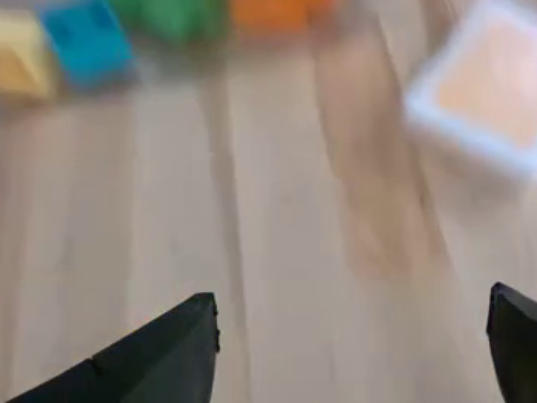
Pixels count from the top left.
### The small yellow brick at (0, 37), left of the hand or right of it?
left

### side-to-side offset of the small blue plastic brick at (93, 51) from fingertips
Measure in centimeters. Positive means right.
-11.5

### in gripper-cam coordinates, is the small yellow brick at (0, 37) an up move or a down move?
up

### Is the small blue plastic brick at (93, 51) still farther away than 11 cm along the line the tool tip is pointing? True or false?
True

